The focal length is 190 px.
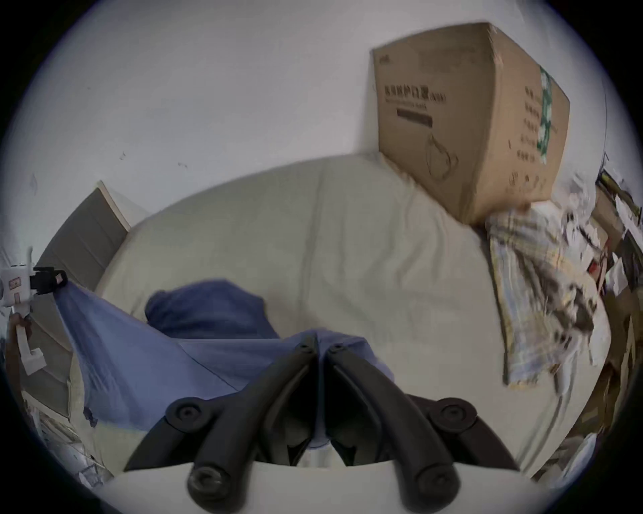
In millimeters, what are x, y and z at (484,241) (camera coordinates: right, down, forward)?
(390, -37, 346)

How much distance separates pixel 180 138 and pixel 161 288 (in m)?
0.673

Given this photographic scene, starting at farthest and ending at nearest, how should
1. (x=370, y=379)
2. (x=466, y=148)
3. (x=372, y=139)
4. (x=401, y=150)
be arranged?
1. (x=372, y=139)
2. (x=401, y=150)
3. (x=466, y=148)
4. (x=370, y=379)

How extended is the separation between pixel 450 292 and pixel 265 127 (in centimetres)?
84.3

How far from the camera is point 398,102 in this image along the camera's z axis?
0.487m

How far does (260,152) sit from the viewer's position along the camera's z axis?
72.3 centimetres

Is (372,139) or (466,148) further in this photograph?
(372,139)

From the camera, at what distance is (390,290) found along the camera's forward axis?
308 mm

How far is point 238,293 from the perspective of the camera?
1.110 ft

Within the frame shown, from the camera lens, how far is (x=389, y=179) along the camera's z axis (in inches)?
22.37

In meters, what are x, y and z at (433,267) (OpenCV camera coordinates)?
(0.215, 0.020, 0.324)

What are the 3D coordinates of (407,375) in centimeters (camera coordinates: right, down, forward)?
(11.9, 16.4, 21.4)

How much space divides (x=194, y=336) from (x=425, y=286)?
430mm

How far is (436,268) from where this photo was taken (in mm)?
321

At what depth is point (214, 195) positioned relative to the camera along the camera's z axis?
0.695 m

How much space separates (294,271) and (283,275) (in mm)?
24

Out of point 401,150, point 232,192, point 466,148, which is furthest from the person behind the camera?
point 232,192

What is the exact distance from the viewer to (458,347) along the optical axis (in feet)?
0.723

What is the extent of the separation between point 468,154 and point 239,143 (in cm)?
81.9

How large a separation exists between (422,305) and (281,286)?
0.821ft

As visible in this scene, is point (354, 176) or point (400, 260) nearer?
point (400, 260)

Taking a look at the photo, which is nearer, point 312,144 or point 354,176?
point 354,176

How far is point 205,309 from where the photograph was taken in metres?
0.312
